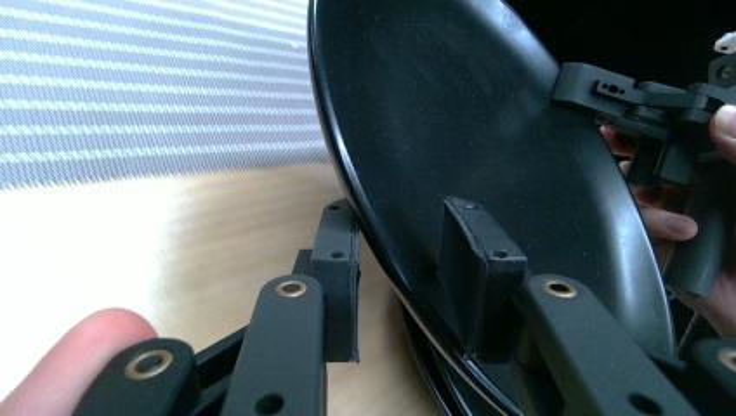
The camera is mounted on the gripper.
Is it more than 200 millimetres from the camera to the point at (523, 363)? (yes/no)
No

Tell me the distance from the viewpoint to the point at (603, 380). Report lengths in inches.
Approx. 2.0 inches

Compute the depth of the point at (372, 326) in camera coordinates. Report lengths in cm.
Approx. 20.6 centimetres

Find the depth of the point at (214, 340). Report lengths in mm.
Approx. 156 millimetres

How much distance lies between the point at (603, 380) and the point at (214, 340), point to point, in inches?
Approx. 5.7 inches

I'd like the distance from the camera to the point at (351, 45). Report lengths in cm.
Approx. 15.1 centimetres

